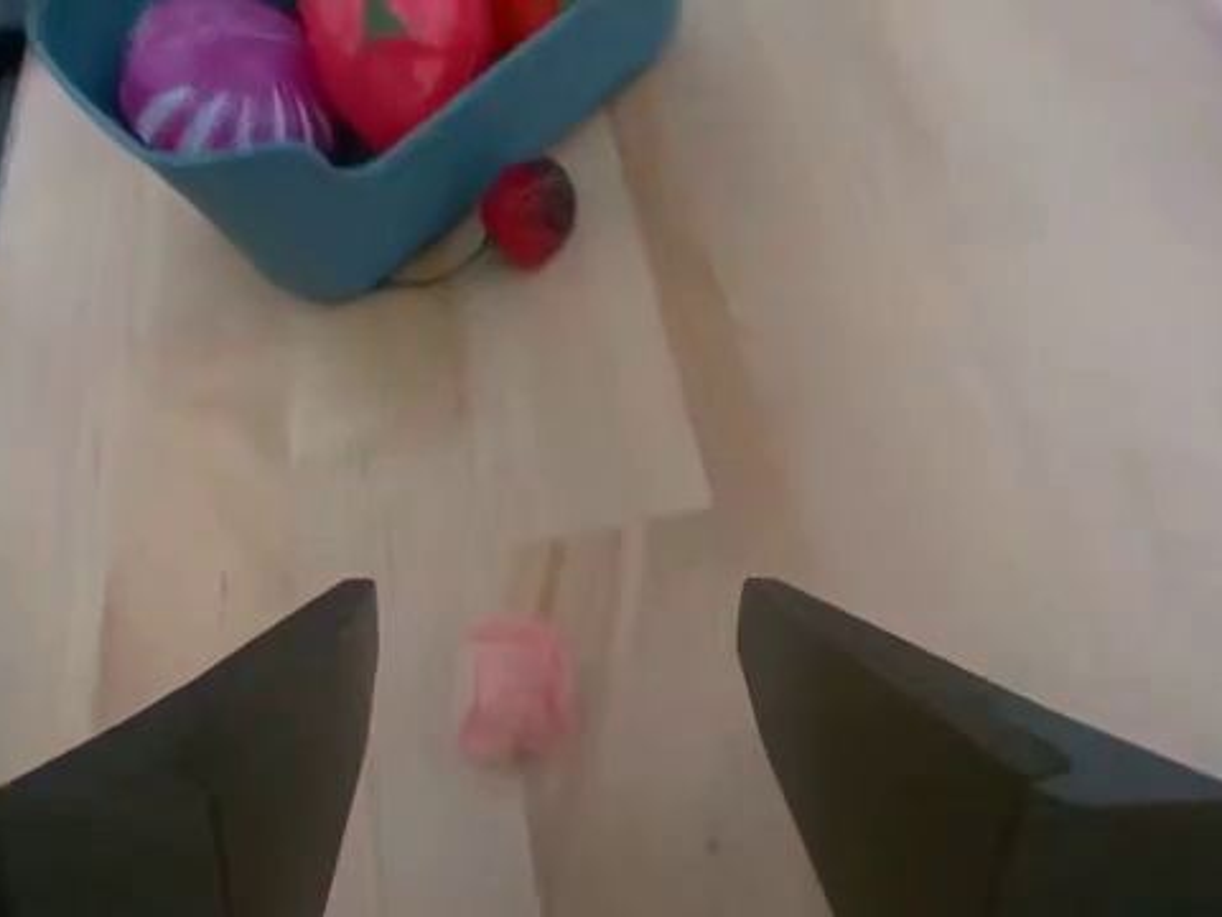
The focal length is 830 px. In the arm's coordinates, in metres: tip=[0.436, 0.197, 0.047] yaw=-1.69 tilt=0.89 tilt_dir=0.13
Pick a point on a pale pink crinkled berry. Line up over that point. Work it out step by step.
Pale pink crinkled berry: pixel (518, 689)
Where the gripper would land: (633, 695)
Error right in the image ≈ -0.018 m
Error up in the image ≈ -0.001 m
Image right, in the arm's axes = (cos(yaw), sin(yaw)) = (cos(-1.69), sin(-1.69)) = (-0.119, -0.993)
Image up, in the arm's axes = (-sin(yaw), cos(yaw)) = (0.993, -0.119)
Move = error right * image right + error up * image up = -0.018 * (-0.119, -0.993) + (-0.001) * (0.993, -0.119) = (0.001, 0.018) m
Goal = tip + move = (0.436, 0.197) + (0.001, 0.018) = (0.437, 0.215) m
Length of the move = sqrt(0.001^2 + 0.018^2) = 0.018 m
Lined up before moving (within 0.02 m)? 0.018 < 0.02, so yes
